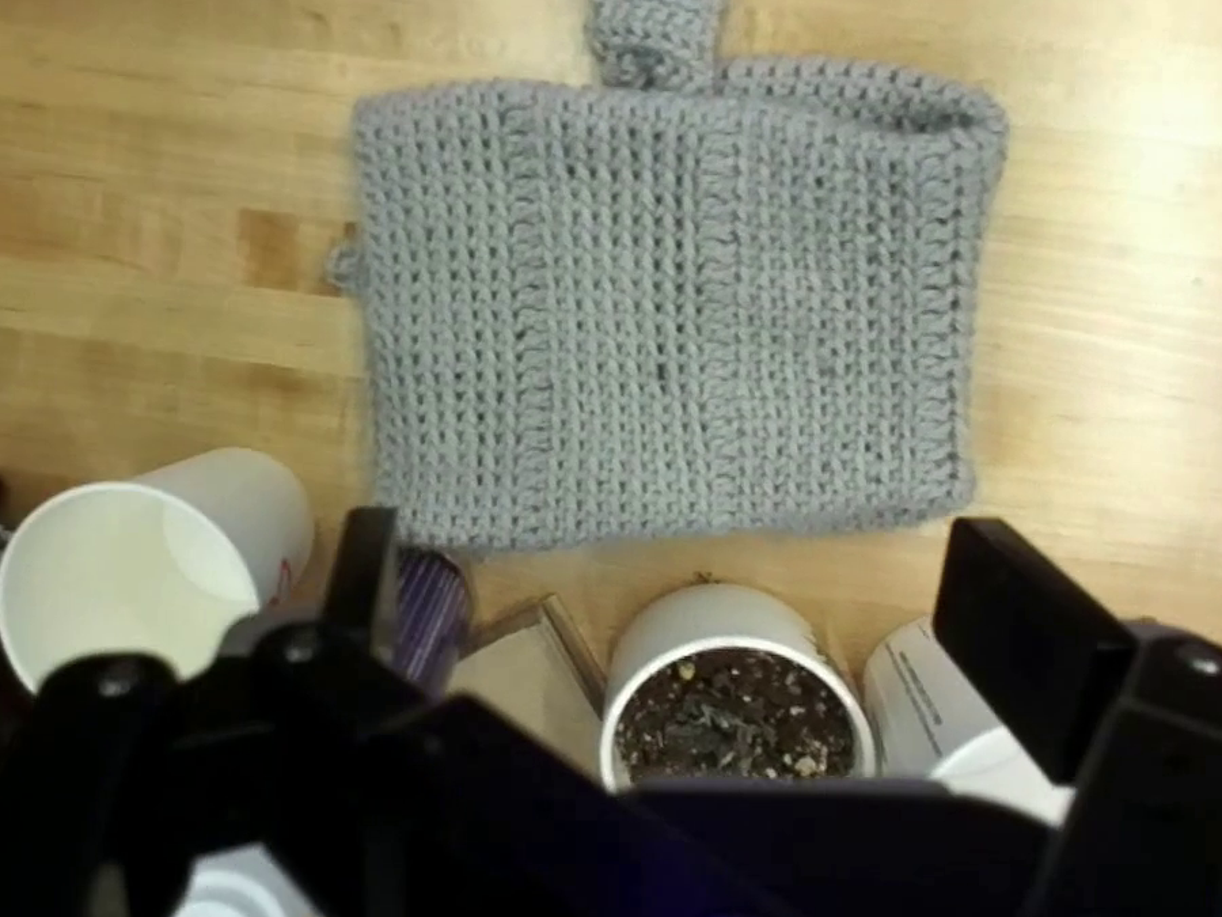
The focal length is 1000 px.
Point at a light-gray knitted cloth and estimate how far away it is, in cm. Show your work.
Location: (655, 265)
Endpoints: (333, 264), (985, 226)
Size in pixels = √((985 - 333)² + (264 - 226)²) = 653 px
True size ≈ 20.4 cm
Depth = focal length × true size / size in pixels = 1000 × 20.4 / 653 = 31.2 cm
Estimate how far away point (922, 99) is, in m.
0.299
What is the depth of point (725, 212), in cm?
30.3
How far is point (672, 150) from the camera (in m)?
0.299
